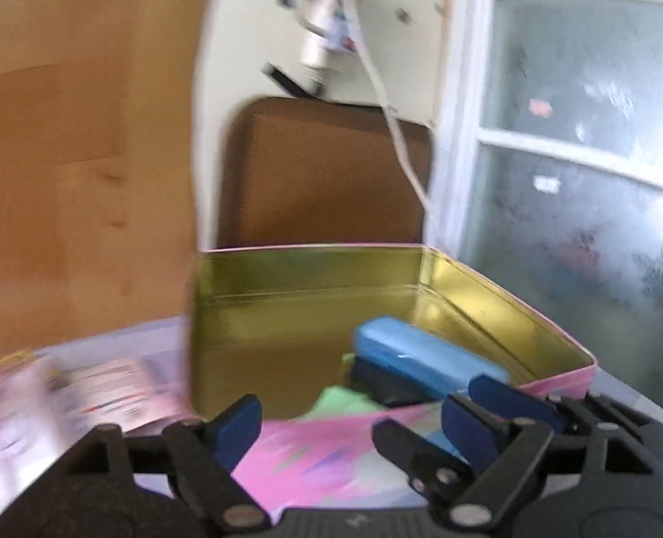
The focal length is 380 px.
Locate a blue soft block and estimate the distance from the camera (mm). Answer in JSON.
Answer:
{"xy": [425, 353], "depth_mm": 296}

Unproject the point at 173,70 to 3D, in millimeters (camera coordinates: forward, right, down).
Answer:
(373, -184, -233)

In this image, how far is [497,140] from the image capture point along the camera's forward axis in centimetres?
52.9

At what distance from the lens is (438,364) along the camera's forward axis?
282mm

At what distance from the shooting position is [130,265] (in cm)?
42.2

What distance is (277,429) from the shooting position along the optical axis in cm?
16.9

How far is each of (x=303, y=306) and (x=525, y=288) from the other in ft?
1.074

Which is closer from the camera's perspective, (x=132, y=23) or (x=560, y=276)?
(x=132, y=23)

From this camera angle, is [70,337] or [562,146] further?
[562,146]

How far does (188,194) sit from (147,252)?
0.281 feet

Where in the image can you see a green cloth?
(341,401)

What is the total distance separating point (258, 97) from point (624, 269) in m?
0.507

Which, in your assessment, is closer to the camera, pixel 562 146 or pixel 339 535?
pixel 339 535

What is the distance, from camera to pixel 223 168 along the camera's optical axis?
44.1cm

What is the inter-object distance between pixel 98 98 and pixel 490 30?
56.4 centimetres

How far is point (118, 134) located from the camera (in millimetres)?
366

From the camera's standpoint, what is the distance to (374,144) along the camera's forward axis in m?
0.532

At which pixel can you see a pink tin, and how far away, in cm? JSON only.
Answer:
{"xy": [326, 453], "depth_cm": 18.1}

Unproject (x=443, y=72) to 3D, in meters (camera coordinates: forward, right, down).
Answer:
(0.572, 0.183, -0.341)

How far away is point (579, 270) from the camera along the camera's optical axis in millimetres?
437
